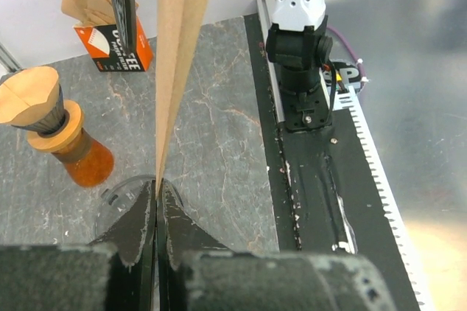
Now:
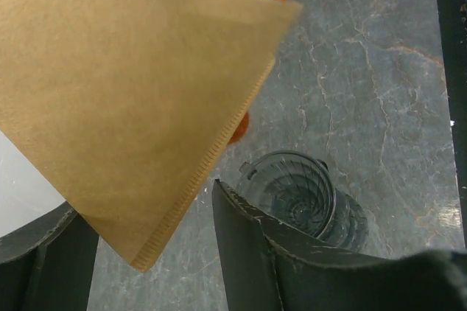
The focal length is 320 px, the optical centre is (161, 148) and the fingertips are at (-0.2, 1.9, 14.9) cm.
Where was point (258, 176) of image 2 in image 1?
[118, 203]
